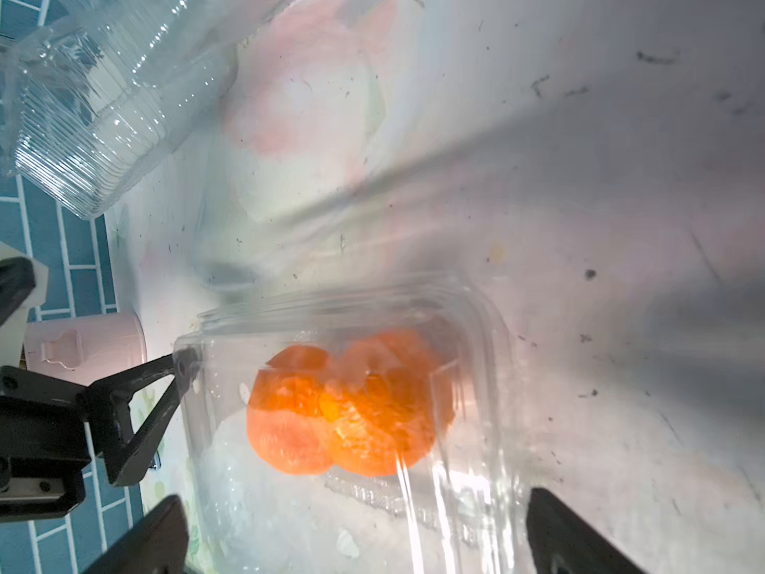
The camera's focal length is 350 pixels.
With the gripper as reference, the orange at (275, 408) sits to the left.
Relative to where the gripper currently aims, the container at (337, 536) lies 6 mm left and 139 mm down.
